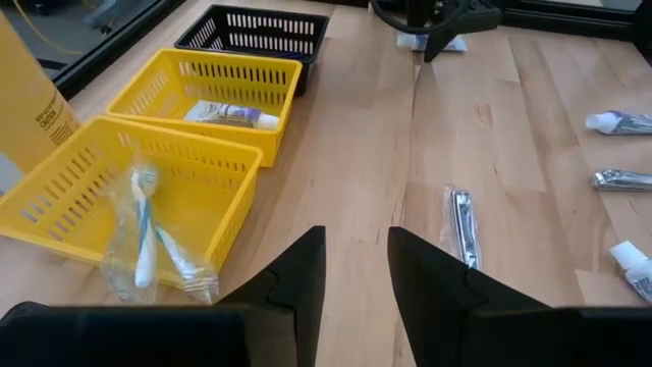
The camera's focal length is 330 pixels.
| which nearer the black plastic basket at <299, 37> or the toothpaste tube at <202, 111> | the toothpaste tube |
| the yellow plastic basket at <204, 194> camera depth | 29.2cm |
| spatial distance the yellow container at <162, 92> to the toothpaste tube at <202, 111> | 4.7cm |
